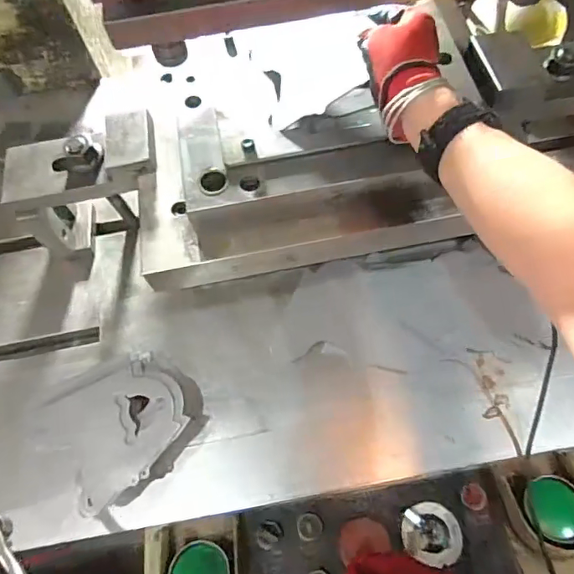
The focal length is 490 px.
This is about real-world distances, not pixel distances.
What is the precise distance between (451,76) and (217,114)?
260 mm

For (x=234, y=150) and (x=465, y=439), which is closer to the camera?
(x=234, y=150)

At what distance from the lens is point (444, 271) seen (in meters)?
0.59

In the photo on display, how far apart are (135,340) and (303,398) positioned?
223 millimetres

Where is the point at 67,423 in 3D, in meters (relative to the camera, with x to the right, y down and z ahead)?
(-0.241, 0.150, 0.543)

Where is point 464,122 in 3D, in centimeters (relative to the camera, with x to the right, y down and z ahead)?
(12.9, -11.9, 34.7)

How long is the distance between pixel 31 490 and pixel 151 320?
22.1cm

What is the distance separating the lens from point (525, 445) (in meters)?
0.53

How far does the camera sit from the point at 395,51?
38.3 cm

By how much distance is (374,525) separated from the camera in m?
0.57

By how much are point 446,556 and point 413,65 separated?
516 millimetres

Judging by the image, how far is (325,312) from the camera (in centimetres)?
59.7

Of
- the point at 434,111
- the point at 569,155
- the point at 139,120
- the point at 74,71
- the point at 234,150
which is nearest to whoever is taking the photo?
the point at 434,111

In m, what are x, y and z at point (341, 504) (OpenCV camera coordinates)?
(0.067, 0.266, 0.609)

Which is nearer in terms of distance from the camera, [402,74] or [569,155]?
[402,74]

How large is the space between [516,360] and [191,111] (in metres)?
0.46

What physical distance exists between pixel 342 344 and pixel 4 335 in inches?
17.37

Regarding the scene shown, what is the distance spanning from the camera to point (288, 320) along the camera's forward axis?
0.60 meters

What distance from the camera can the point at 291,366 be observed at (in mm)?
592

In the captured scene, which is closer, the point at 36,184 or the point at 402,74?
the point at 402,74

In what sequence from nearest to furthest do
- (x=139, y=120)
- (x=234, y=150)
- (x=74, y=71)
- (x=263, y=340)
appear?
(x=234, y=150) → (x=139, y=120) → (x=263, y=340) → (x=74, y=71)

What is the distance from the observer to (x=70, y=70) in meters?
0.78

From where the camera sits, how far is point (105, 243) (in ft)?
2.21
